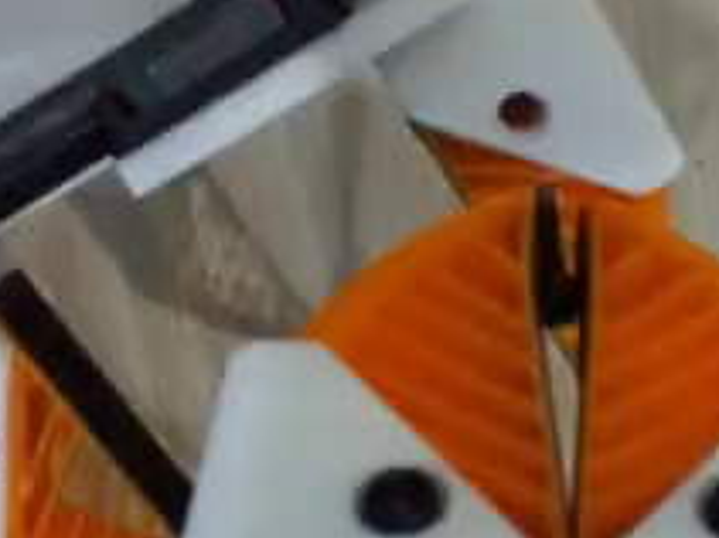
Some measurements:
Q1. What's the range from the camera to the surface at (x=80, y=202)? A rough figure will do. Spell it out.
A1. forty-three centimetres

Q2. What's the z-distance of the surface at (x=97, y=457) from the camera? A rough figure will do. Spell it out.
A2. twenty-eight centimetres

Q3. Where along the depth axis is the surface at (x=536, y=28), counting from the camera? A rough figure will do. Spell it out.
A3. twenty-two centimetres

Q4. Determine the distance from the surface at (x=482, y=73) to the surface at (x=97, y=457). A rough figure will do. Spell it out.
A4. twelve centimetres

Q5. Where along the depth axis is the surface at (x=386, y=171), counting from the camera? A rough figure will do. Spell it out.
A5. forty-two centimetres

